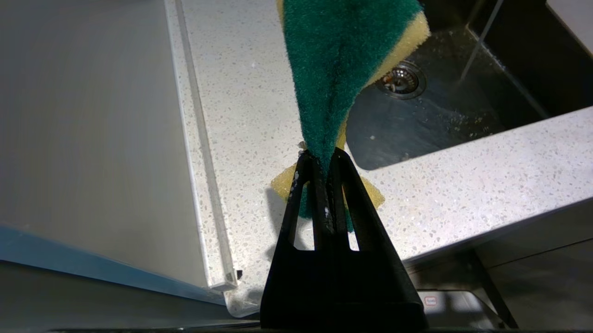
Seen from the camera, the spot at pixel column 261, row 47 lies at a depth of 42.6 cm.
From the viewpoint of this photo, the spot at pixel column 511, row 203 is 29.4 cm away.
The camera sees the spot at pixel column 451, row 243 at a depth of 27.8 cm.
